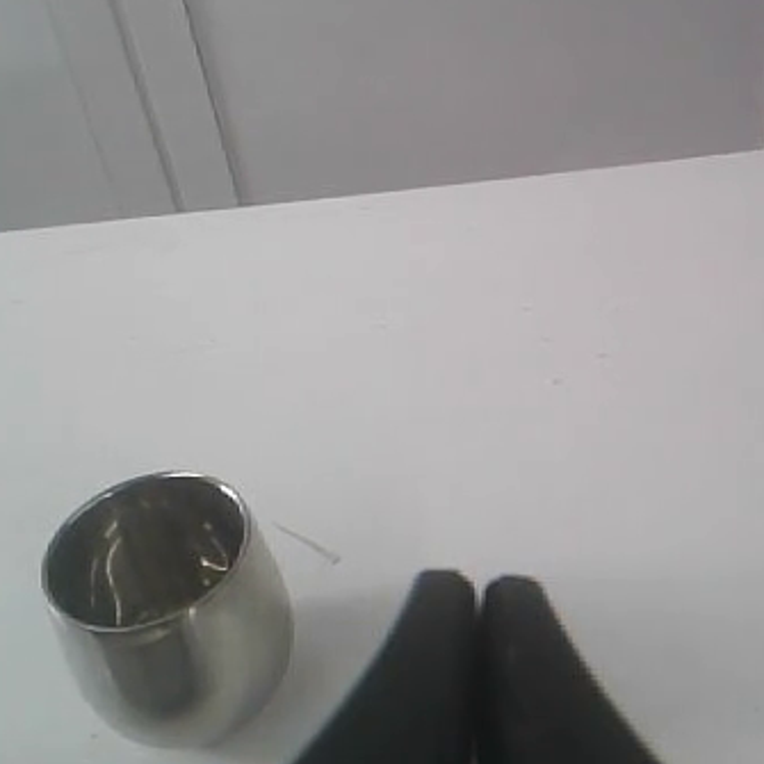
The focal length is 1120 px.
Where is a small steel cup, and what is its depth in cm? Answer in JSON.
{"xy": [165, 587], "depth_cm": 41.2}
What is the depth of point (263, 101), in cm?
113.5
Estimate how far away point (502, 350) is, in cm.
56.6
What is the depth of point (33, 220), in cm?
121.5
